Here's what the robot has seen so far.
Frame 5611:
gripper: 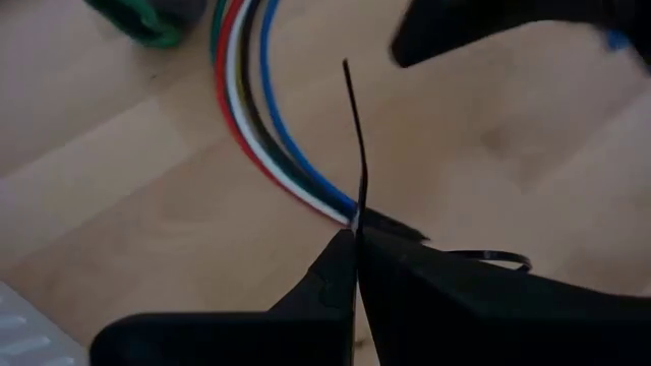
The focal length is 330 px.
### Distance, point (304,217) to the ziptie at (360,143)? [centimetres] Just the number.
5.5

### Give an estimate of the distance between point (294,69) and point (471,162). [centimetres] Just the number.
12.3

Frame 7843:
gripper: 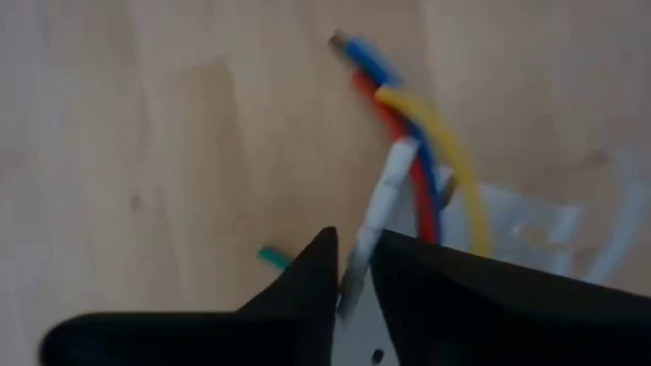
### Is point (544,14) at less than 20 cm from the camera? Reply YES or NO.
YES

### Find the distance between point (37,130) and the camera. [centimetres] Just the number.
16.4

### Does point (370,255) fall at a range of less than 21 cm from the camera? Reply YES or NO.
YES

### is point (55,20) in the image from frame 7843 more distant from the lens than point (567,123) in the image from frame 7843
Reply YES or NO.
YES

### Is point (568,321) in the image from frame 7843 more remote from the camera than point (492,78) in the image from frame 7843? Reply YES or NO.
NO

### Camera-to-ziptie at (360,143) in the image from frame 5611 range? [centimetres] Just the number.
19.7

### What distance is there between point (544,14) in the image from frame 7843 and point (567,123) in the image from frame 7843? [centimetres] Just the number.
4.4

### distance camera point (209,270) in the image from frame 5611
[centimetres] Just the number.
17.2

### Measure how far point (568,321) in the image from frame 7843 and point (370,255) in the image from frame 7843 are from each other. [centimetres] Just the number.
6.5

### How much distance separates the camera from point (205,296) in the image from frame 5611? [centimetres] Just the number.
16.9

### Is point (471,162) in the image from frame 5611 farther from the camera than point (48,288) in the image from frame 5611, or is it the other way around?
point (471,162) in the image from frame 5611

